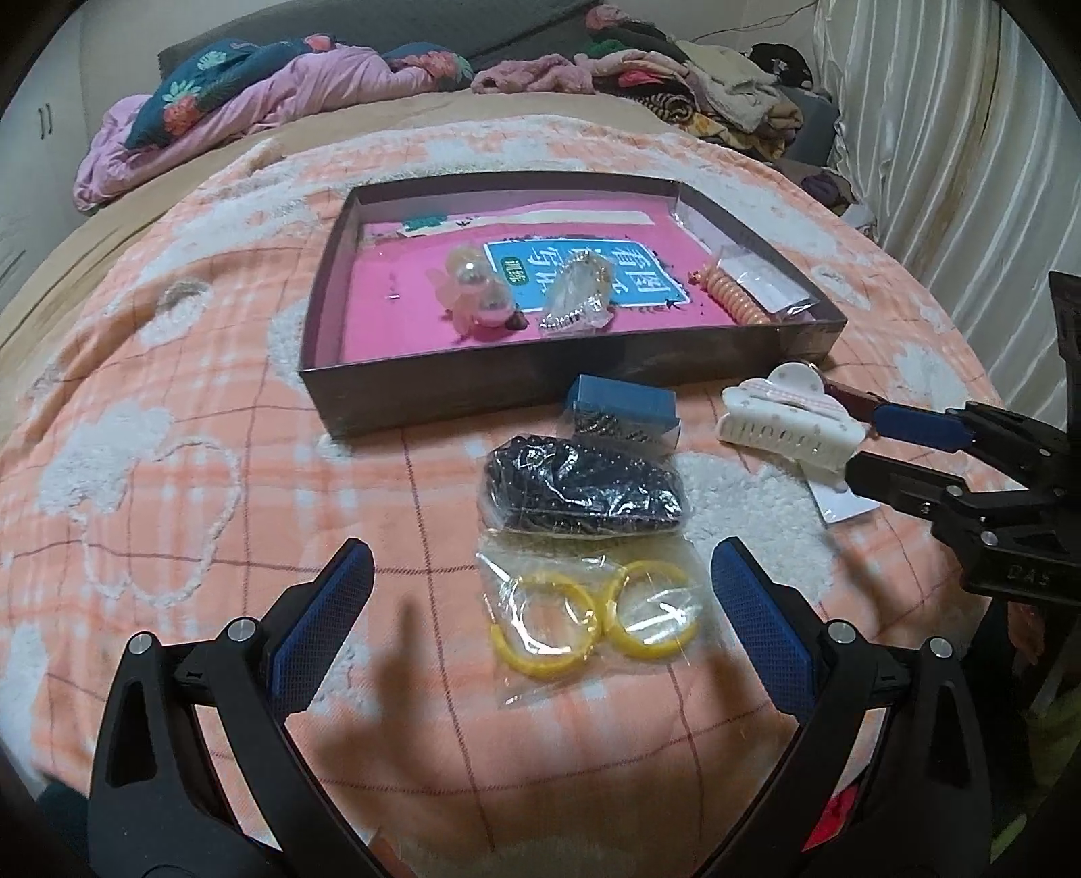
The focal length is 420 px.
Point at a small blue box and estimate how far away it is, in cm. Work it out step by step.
Pixel: (625, 406)
Endpoints: (618, 440), (629, 383)
Size in the image = sqrt((629 - 618)^2 + (440 - 383)^2) = 58 px
Physical size: about 2.2 cm
Depth = focal length * physical size / size in the image = 420 * 2.2 / 58 = 15.9 cm
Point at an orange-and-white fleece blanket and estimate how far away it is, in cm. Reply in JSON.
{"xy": [203, 379], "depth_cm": 18.3}
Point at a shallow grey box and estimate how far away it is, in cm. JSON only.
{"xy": [514, 385], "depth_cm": 17.2}
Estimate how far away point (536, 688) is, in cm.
12.0
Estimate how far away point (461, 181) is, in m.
0.29
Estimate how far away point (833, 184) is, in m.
1.08
